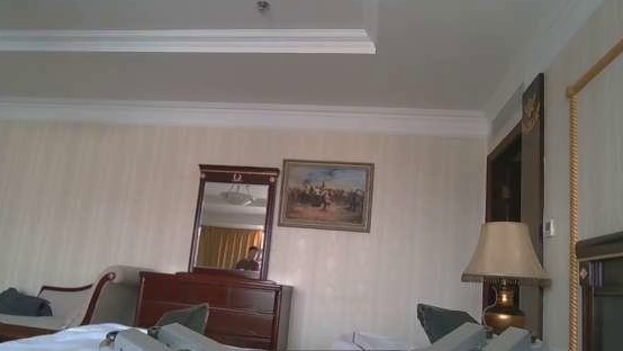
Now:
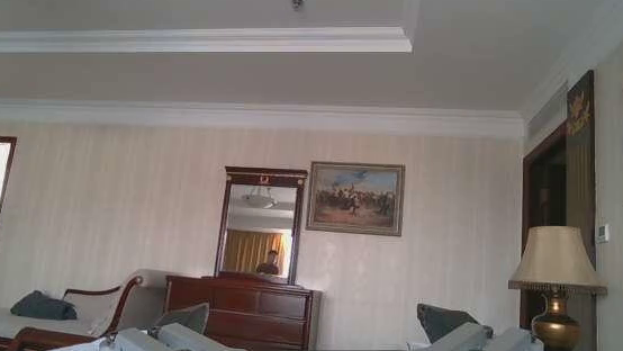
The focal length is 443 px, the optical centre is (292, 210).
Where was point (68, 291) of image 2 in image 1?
[43, 288]
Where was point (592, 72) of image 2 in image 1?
[542, 75]
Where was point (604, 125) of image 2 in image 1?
[551, 125]
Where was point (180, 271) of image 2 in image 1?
[154, 267]
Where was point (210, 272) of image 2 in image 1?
[184, 268]
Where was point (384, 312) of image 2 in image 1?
[353, 306]
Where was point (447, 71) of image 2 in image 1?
[410, 72]
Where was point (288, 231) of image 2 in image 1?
[260, 227]
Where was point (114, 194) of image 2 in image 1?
[89, 191]
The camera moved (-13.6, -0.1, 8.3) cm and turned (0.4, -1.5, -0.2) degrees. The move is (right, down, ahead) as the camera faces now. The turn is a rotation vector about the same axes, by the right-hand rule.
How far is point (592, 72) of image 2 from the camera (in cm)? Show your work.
Match in image 1: (542, 75)
Lens distortion: small
Corrected for the turn = (542, 75) rotated by (-0.4, 1.5, 0.2) degrees = (557, 77)
Disparity in x = 557 - 592 = -35 px
Pixels from centre = 557 - 292 = 265 px
Depth = (focal length × move right - pixels from centre × move ahead) / disparity = (443 × (-13.6) - 265 × 8.3) / (-35) = (-6024.8 - 2199.5) / (-35) = -8224.3 / (-35) = 235.0 cm
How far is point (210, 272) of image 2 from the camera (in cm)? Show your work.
Match in image 1: (184, 268)
Lens distortion: small
Corrected for the turn = (184, 268) rotated by (-0.4, 1.5, 0.2) degrees = (196, 270)
Disparity in x = 196 - 210 = -14 px
Pixels from centre = 196 - 292 = -96 px
Depth = (focal length × move right - pixels from centre × move ahead) / disparity = (443 × (-13.6) - (-96) × 8.3) / (-14) = (-6024.8 - (-796.8)) / (-14) = -5228 / (-14) = 373.4 cm
